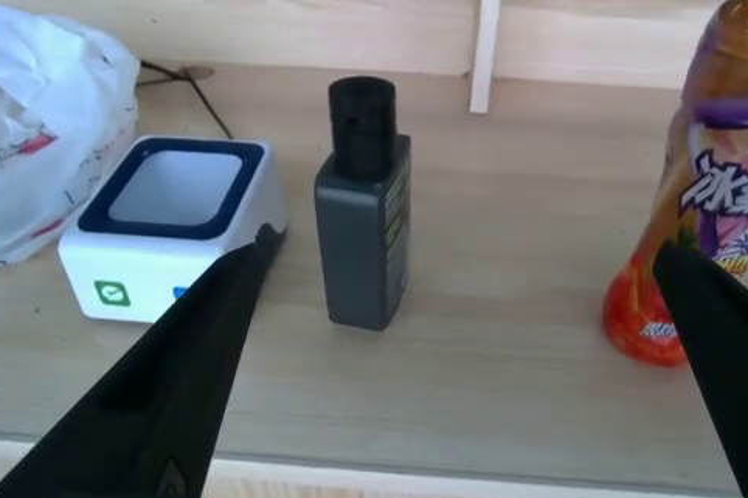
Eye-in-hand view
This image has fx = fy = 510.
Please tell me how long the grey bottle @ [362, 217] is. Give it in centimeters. around 14.0 centimeters
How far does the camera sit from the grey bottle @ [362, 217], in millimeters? around 254 millimeters
